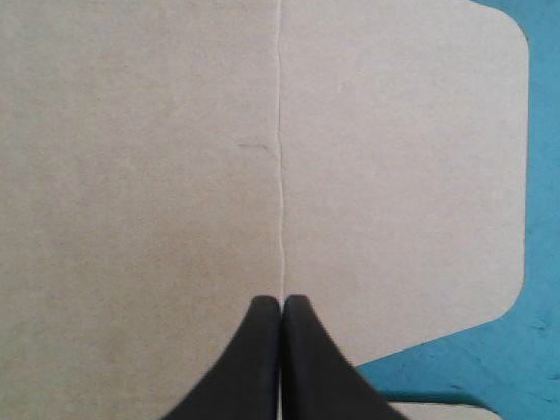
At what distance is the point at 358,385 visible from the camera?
8.2 cm

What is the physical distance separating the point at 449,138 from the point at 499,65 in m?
0.034

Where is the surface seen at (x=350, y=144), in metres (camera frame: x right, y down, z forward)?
(0.028, -0.026, 0.202)

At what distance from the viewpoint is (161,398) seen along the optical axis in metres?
0.210

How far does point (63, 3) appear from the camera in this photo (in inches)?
7.47

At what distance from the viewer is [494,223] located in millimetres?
209

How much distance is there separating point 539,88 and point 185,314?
168 mm

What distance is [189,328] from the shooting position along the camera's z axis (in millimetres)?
207

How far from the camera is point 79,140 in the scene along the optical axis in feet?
0.643

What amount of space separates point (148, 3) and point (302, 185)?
9.2 cm

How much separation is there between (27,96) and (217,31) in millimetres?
77

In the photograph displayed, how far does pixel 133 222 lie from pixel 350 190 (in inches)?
3.45

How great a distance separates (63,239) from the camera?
200 mm

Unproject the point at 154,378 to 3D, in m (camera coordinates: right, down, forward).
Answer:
(-0.051, 0.069, 0.208)

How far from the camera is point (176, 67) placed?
0.639ft

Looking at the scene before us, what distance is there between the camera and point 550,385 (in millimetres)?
219

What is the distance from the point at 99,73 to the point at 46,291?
0.089 m

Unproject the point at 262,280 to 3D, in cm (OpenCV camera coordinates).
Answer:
(-0.7, 2.9, 20.6)
